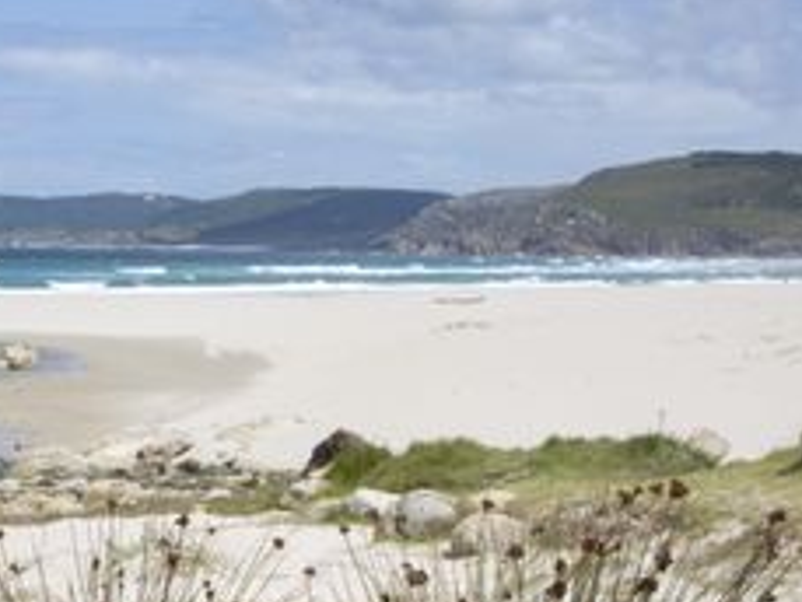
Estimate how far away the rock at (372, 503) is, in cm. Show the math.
Edge pixels: (346, 500), (395, 507)
True span: about 33.1 cm
Span in pixels = sqrt((395 - 346)^2 + (507 - 500)^2) = 49 px
Focal length: about 1740 px
Distance = focal length * true span / span in pixels = 1740 * 33.1 / 49 = 1175.4 cm
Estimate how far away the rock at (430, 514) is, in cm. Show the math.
Edge pixels: (394, 514), (459, 514)
True span: about 38.1 cm
Span in pixels = 459 - 394 = 65 px
Distance = focal length * true span / span in pixels = 1740 * 38.1 / 65 = 1019.9 cm
